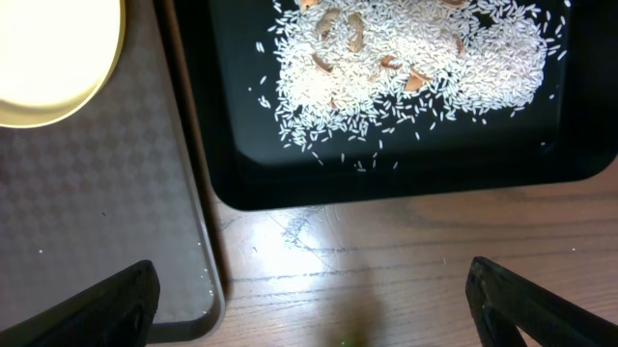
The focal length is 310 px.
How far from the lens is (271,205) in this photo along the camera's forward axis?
9.25 inches

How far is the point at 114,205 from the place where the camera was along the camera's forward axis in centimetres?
27.4

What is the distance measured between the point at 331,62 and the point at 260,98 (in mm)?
60

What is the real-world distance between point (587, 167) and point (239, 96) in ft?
0.81

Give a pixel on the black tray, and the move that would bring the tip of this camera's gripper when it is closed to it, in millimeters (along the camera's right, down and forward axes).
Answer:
(242,145), offset (-51, -57, 158)

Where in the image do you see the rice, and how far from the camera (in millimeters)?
(406,58), 225 millimeters

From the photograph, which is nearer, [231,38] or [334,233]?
[231,38]

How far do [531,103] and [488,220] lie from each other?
9.8 cm

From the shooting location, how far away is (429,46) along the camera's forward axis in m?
0.22

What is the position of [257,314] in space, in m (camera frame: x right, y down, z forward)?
(-0.047, 0.137, 0.300)

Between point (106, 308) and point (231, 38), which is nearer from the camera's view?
point (106, 308)

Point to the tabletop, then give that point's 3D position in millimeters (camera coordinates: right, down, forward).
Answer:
(367, 252), at (54, 70, 275)

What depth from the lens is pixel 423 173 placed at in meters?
0.25

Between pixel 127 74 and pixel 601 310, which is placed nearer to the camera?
pixel 127 74

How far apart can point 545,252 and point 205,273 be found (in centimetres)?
30.0

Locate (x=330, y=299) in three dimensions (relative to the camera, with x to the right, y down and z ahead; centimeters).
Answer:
(2.3, 11.8, 29.0)

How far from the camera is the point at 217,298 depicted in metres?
0.29

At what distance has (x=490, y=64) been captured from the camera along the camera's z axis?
0.22 m

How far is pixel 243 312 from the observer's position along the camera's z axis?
0.983 feet

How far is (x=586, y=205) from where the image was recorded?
0.25m
